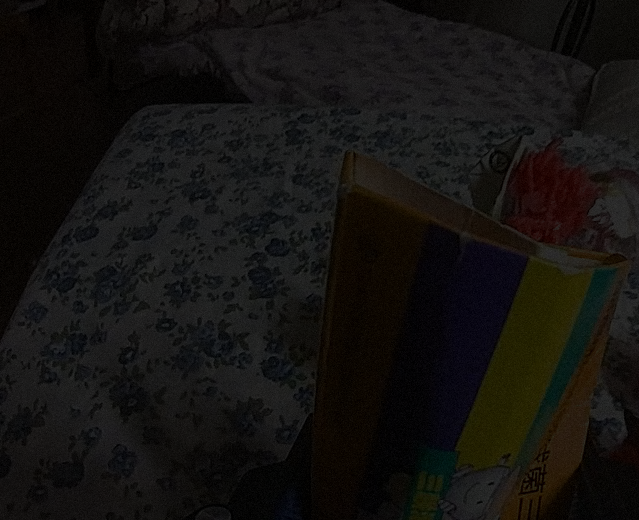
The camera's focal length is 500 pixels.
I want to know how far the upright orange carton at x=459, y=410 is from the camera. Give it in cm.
6.3 cm.
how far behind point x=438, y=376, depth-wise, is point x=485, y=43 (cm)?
110.3 cm.
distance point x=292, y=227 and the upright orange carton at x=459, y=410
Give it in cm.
24.9 cm.
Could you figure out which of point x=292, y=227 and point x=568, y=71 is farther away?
Point x=568, y=71.
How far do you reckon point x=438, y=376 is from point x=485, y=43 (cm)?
131.2 cm.
